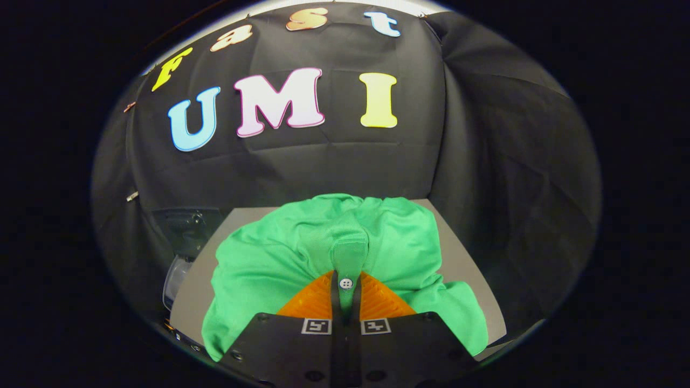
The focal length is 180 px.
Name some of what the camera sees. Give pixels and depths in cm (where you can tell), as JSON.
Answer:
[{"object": "small white button", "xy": [345, 282]}, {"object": "green garment", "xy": [302, 253], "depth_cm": 16.4}, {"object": "grey table", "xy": [463, 258], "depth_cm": 20.5}]

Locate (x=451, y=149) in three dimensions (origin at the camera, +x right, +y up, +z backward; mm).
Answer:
(453, 263, -661)

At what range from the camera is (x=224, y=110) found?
48.2 cm

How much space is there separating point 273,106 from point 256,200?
46.5cm

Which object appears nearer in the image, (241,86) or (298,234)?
(298,234)

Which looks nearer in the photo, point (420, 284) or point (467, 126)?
point (420, 284)

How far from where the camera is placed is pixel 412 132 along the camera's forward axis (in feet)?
2.220

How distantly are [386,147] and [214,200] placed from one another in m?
0.838

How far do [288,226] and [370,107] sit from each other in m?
0.636

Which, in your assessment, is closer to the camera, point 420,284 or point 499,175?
point 420,284

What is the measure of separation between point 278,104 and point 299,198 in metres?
0.468

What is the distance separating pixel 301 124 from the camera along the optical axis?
604 millimetres

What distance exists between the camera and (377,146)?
69.6cm

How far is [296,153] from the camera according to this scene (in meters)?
0.661

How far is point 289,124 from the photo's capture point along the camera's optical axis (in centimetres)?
59.6

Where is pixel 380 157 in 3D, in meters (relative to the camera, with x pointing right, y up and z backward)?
(0.133, 0.215, -0.722)

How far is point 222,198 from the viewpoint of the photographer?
2.206ft

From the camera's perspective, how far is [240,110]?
0.507 metres
